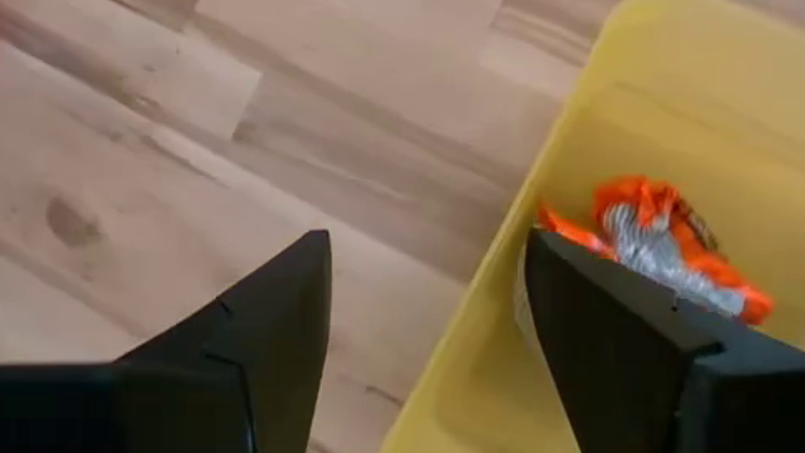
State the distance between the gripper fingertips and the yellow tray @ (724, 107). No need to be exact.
17 centimetres
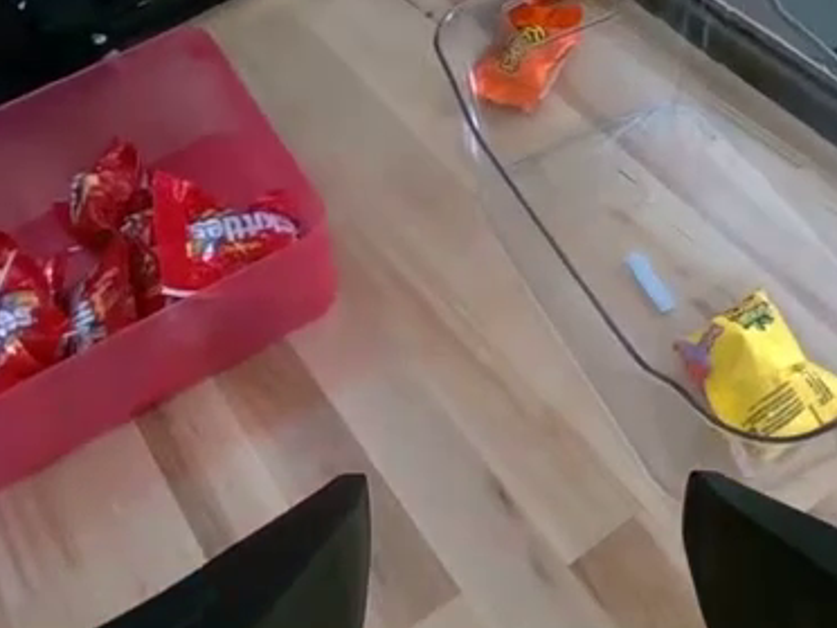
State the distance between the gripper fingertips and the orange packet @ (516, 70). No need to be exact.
40 centimetres
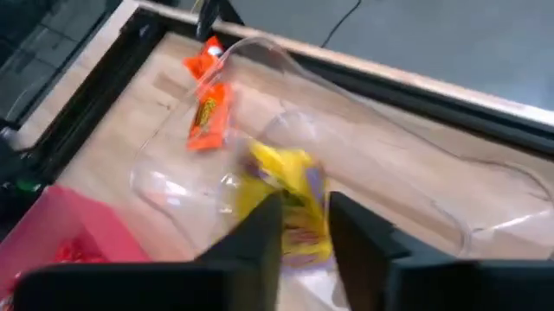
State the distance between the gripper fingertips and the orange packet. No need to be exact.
26 centimetres
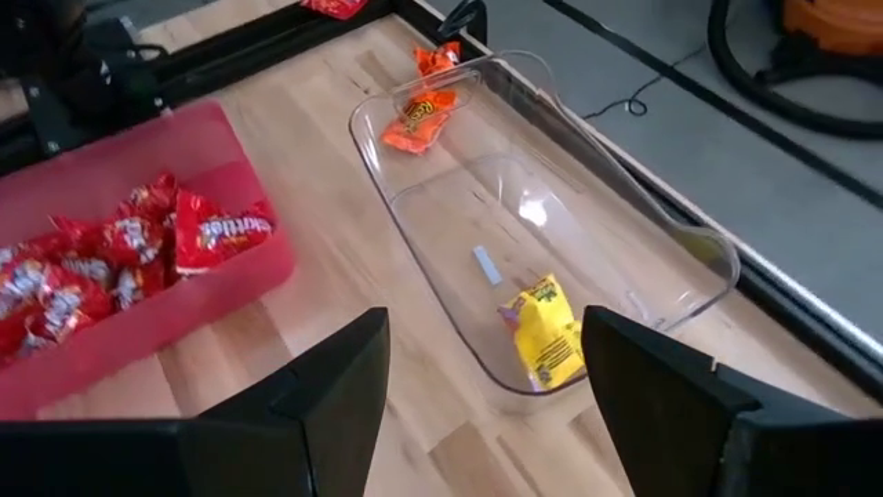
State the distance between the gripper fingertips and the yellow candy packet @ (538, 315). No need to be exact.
23 centimetres
